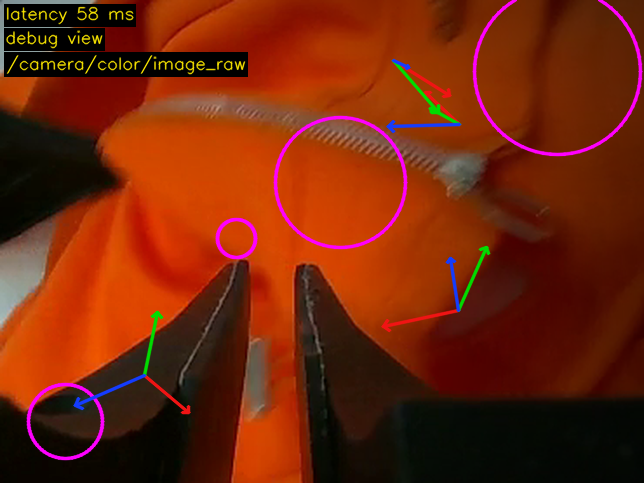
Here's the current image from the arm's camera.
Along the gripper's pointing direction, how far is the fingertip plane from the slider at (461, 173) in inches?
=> 2.1 inches
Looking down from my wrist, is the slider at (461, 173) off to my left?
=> No
